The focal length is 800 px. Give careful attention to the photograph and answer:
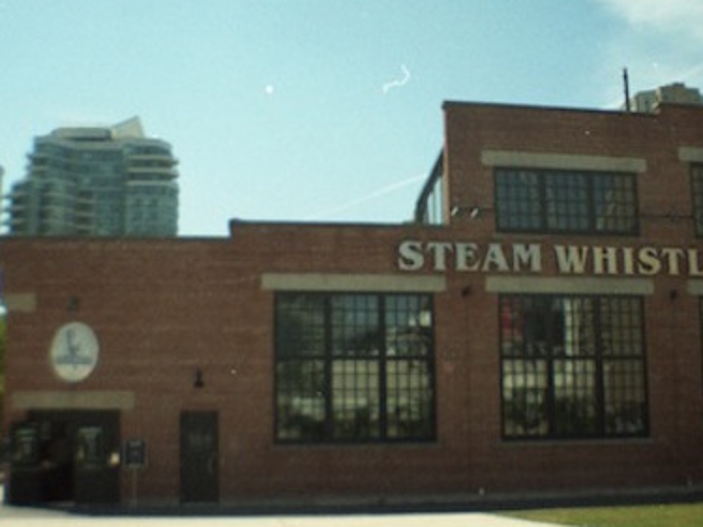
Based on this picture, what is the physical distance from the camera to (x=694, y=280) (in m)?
23.8

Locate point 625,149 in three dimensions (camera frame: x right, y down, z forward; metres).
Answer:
(8.27, -3.44, 24.19)

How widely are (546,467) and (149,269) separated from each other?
1220cm

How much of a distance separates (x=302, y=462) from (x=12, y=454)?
24.5ft

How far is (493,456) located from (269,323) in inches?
282

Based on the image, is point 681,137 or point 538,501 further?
point 681,137

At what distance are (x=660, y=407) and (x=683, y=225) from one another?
556cm

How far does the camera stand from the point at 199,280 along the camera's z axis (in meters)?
21.6

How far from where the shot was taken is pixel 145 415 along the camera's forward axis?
827 inches

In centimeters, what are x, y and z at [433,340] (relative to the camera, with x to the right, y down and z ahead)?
(231, 216, 2228)

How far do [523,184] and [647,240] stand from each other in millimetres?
4079

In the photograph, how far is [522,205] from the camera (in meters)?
23.5

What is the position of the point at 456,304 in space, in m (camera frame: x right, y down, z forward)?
(2.96, 1.17, 22.45)

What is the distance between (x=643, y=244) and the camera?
23.6 metres

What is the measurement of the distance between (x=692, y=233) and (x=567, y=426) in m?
7.15

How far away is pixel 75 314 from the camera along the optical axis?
21364mm

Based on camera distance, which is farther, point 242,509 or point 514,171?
point 514,171

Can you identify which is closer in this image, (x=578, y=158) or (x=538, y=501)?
(x=538, y=501)

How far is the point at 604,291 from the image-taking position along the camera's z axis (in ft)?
76.2

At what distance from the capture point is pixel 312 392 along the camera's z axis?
71.0 ft

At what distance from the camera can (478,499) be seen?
20753 millimetres
